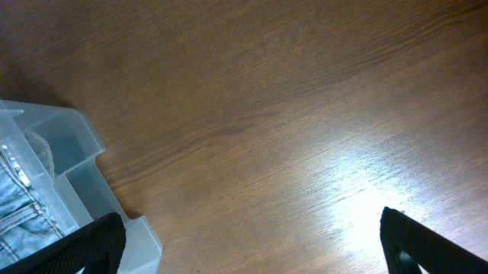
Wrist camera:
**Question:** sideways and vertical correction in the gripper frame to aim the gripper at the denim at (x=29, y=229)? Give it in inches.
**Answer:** 8.2 inches left / 4.4 inches down.

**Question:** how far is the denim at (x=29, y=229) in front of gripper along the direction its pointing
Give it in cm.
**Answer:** About 10.6 centimeters.

